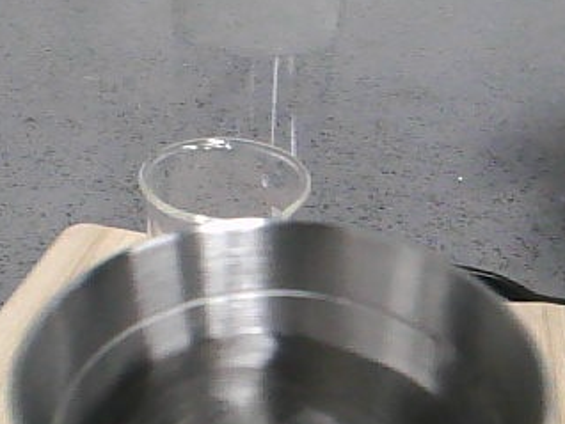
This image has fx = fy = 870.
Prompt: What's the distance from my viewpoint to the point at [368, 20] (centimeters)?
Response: Roughly 62.2 cm

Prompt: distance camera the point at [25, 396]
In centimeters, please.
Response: Roughly 9.3 cm

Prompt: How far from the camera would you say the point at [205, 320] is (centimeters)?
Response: Roughly 12.0 cm

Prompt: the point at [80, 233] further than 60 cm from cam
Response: Nope

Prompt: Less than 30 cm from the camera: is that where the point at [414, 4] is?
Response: Nope

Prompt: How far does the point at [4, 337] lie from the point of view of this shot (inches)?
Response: Roughly 10.9 in

